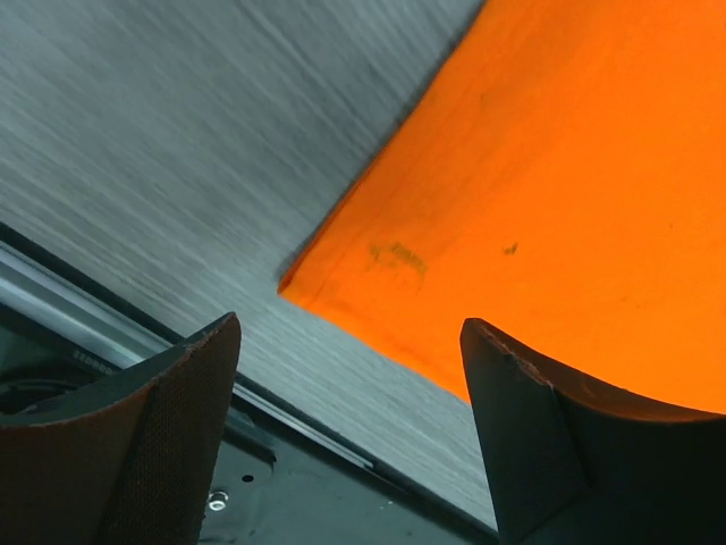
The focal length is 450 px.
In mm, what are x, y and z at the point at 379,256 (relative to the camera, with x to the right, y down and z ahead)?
(7, -8, 190)

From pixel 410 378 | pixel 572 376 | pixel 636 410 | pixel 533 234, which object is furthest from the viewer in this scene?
pixel 410 378

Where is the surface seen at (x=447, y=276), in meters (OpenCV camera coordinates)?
(0.038, 0.001, 0.201)

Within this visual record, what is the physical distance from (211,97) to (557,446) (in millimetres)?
146

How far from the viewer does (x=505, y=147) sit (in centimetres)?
17.5

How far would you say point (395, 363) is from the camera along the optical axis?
223 millimetres

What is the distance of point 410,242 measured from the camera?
18.9cm

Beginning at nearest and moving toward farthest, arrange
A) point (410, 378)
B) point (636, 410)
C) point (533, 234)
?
point (636, 410) → point (533, 234) → point (410, 378)

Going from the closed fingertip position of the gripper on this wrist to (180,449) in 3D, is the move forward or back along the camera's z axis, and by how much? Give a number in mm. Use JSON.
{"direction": "back", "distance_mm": 51}

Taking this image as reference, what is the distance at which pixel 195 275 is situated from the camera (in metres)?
0.184

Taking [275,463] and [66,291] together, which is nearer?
[66,291]

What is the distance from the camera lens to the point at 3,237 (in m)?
0.165

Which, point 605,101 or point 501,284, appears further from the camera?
point 501,284

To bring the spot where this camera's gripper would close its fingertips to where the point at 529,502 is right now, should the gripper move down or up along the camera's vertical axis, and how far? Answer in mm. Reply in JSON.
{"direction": "down", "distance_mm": 30}

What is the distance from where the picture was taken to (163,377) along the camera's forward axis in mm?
93

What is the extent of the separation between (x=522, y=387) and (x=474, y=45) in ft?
0.394

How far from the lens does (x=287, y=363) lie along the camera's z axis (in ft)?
0.699

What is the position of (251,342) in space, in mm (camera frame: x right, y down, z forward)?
(-52, 31, 204)

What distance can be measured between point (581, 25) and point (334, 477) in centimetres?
24.9

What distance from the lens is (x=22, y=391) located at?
17.7cm

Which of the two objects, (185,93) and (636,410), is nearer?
(636,410)

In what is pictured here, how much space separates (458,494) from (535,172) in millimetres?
212

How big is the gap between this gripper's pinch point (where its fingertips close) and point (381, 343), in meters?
0.068

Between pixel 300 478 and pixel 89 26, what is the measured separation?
0.231 metres

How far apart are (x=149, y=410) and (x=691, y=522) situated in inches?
3.38

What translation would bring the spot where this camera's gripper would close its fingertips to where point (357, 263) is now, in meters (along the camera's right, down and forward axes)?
(0.001, -0.023, 0.041)

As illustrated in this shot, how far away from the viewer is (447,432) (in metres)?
0.255
